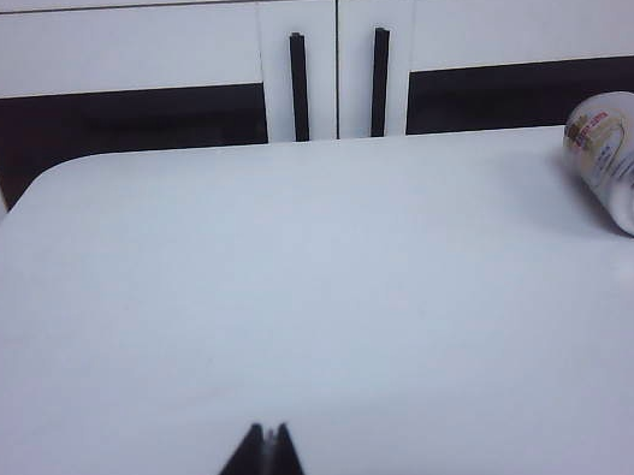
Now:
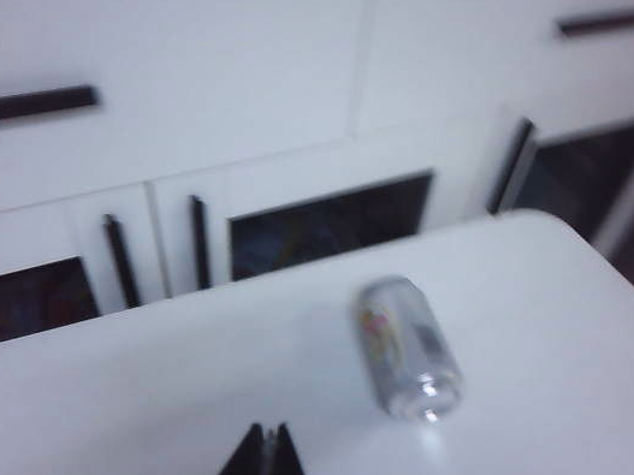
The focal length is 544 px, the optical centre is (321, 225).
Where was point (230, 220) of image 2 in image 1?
[414, 76]
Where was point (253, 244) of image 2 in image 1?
[434, 118]
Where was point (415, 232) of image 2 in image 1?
hidden
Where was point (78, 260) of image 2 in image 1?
[260, 89]
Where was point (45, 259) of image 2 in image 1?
[232, 78]
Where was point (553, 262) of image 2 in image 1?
out of view
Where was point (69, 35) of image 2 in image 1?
out of view
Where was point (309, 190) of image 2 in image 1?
[504, 52]
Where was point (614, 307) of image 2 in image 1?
out of view
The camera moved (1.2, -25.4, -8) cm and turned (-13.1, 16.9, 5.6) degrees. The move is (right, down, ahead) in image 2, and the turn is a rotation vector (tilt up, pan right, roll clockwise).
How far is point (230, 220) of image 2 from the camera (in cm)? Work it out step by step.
Same point in image 1: (414, 76)
Lens distortion: small
Without the rotation = (414, 76) rotated by (13.1, -16.9, -5.6) degrees = (230, -71)
Shift in y = -71 − 220 = -291 px
Pixels from centre = -71 − 225 = -296 px
Depth = (focal length × move down − pixels from centre × move ahead) / shift = (544 × (-25.4) − (-296) × (-8)) / (-291) = (-13817.6 − 2368) / (-291) = -16185.6 / (-291) = 55.6 cm
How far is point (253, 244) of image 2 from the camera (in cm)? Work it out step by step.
Same point in image 1: (434, 118)
Lens distortion: small
Without the rotation = (434, 118) rotated by (13.1, -16.9, -5.6) degrees = (256, -21)
Shift in y = -21 − 244 = -265 px
Pixels from centre = -21 − 225 = -246 px
Depth = (focal length × move down − pixels from centre × move ahead) / shift = (544 × (-25.4) − (-246) × (-8)) / (-265) = (-13817.6 − 1968) / (-265) = -15785.6 / (-265) = 59.6 cm
